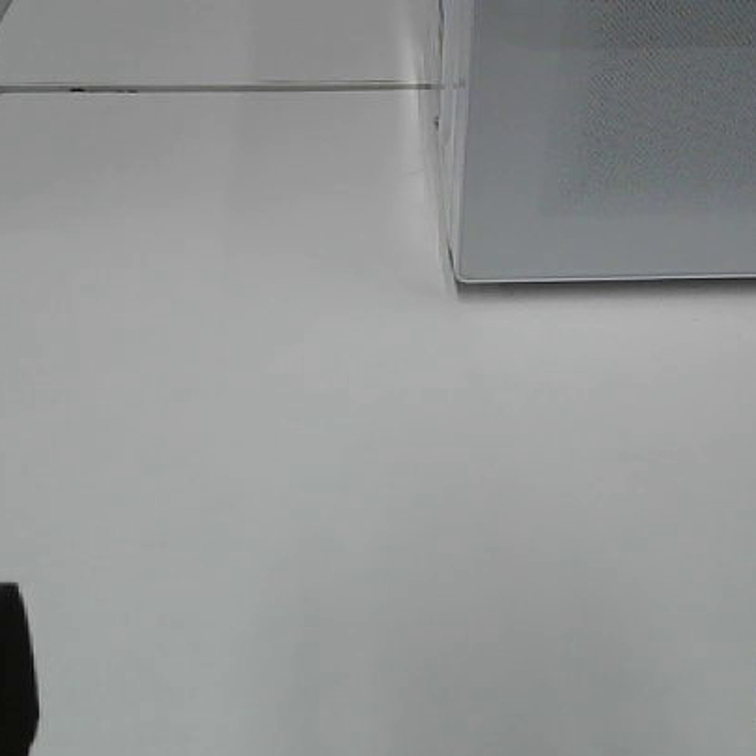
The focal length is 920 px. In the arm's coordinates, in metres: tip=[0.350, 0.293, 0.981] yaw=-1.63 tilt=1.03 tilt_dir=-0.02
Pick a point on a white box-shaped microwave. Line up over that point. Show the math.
White box-shaped microwave: pixel (708, 140)
Spot straight below the gripper: below the picture
Gap right in the picture: about 0.141 m
Gap up in the picture: about 0.334 m
Picture right, in the arm's axes = (cos(yaw), sin(yaw)) = (cos(-1.63), sin(-1.63)) = (-0.059, -0.998)
Picture up, in the arm's axes = (-sin(yaw), cos(yaw)) = (0.998, -0.059)
Move = gap right * picture right + gap up * picture up = 0.141 * (-0.059, -0.998) + 0.334 * (0.998, -0.059) = (0.325, -0.160) m
New position = tip + move = (0.350, 0.293) + (0.325, -0.160) = (0.675, 0.133) m
Distance to move = sqrt(0.325^2 + (-0.160)^2) = 0.362 m
Already lined up (within 0.02 m)? 0.362 >= 0.02, so no
